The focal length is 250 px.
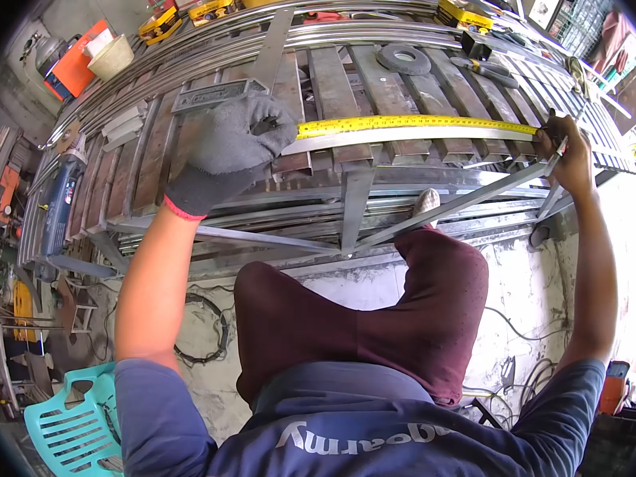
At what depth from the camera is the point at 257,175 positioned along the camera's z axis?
25.3 centimetres

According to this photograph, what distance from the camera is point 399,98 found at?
0.31 meters

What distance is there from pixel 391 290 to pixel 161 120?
1055 mm

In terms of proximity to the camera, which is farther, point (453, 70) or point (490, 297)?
point (490, 297)

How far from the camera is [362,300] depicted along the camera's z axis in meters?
1.05

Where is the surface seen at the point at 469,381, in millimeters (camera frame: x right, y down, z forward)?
(757, 717, 896)

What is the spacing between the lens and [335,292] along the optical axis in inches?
43.04

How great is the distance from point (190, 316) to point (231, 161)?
3.774ft

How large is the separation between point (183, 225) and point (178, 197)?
32 mm

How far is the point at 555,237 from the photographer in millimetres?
1009

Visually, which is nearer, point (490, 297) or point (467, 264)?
point (467, 264)

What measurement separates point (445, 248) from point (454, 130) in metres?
0.27

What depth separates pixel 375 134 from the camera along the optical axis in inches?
10.91

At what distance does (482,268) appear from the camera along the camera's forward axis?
0.40 meters

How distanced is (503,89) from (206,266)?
118.4 centimetres

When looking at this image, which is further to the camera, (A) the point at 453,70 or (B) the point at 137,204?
(A) the point at 453,70

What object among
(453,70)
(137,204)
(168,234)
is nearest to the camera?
(168,234)

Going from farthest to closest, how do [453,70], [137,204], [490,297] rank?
[490,297], [453,70], [137,204]

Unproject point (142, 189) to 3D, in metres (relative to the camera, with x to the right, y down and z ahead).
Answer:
(-0.266, -0.075, 0.295)

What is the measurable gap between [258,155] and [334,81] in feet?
0.65

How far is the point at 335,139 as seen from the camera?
278 mm

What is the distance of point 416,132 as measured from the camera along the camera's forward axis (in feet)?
0.90

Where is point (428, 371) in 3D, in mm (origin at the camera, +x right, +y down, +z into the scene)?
(212, 258, 388)
